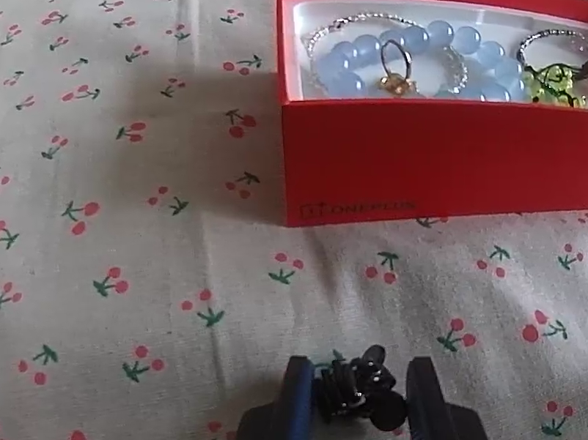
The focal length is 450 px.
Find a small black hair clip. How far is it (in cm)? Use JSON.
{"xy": [350, 388], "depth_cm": 11.8}
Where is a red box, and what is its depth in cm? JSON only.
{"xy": [358, 160], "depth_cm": 13.4}
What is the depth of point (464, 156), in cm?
13.8
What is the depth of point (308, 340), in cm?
13.5
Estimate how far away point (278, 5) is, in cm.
13.7
